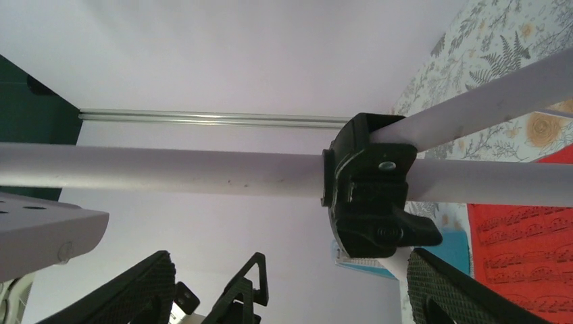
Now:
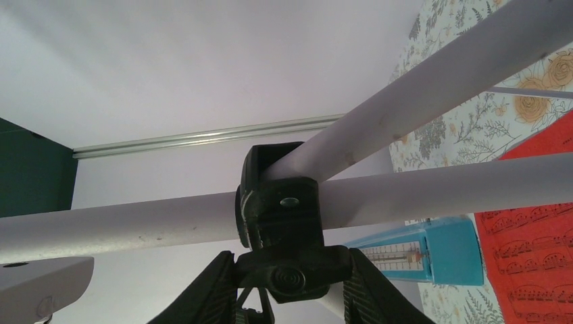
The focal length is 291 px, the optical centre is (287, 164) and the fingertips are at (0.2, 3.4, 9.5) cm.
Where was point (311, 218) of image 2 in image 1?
[400, 184]
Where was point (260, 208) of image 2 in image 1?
[358, 168]
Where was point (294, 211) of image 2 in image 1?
[385, 176]
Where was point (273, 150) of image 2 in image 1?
[376, 118]
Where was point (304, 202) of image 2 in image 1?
[398, 168]
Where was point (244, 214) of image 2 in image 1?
[341, 172]
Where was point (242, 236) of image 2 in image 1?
[328, 193]
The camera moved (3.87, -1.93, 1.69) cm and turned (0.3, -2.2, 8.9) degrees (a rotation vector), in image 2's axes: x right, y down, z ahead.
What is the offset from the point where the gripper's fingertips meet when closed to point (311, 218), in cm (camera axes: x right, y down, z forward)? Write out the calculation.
In image 1: (400, 184)
Lens distortion: small
With the camera's turn undone = (400, 184) rotated by (-0.3, 2.2, -8.9) degrees = (415, 167)
Parallax in x = 415 - 311 = 104 px
Pixels from centre = 415 - 287 = 128 px
Depth = (focal length · move right - pixels from centre · move ahead) / parallax = (291 · 3.87 - 128 · 1.69) / 104 = (1126.17 - 216.32) / 104 = 909.85 / 104 = 8.7 cm
Right of the camera = (x - centre x) · depth / focal length = (311 - 287) · 8.7 / 291 = 0.7 cm
Down from the camera = (y - centre y) · depth / focal length = (218 - 164) · 8.7 / 291 = 1.6 cm
Offset = (right, down, depth) - fingertips = (0.7, 1.6, 8.7) - (0.2, 3.4, 9.5) = (0.5, -1.8, -0.8) cm
If I closed now, would that point be between the fingertips? no
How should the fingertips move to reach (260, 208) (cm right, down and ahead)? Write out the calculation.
In image 1: (358, 168)
Lens distortion: small
With the camera's turn undone = (358, 168) rotated by (-0.3, 2.2, -8.9) degrees = (370, 158)
Parallax in x = 370 - 260 = 110 px
Pixels from centre = 370 - 287 = 83 px
Depth = (focal length · move right - pixels from centre · move ahead) / parallax = (291 · 3.87 - 83 · 1.69) / 110 = (1126.17 - 140.27) / 110 = 985.9 / 110 = 9.0 cm
Right of the camera = (x - centre x) · depth / focal length = (260 - 287) · 9.0 / 291 = -0.8 cm
Down from the camera = (y - centre y) · depth / focal length = (208 - 164) · 9.0 / 291 = 1.4 cm
Offset = (right, down, depth) - fingertips = (-0.8, 1.4, 9.0) - (0.2, 3.4, 9.5) = (-1.0, -2.0, -0.5) cm
If I closed now, would that point be between the fingertips? no
